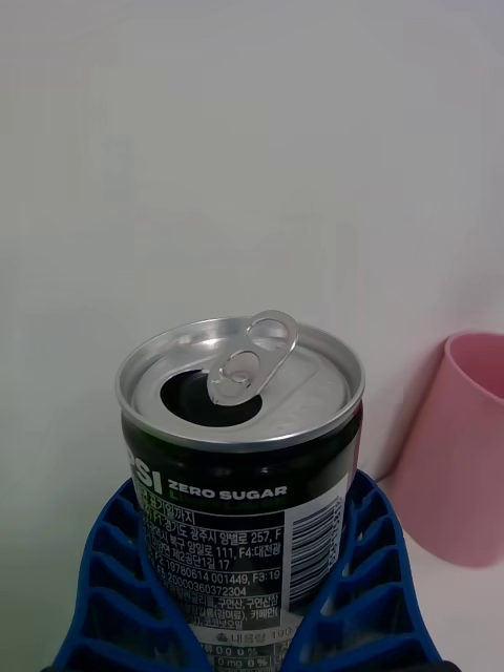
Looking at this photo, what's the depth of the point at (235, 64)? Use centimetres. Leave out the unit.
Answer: 18.7
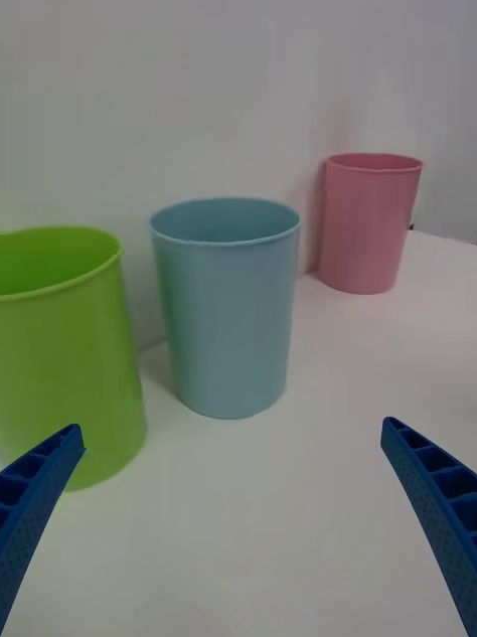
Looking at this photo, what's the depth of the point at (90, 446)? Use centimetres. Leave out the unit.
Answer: 37.3
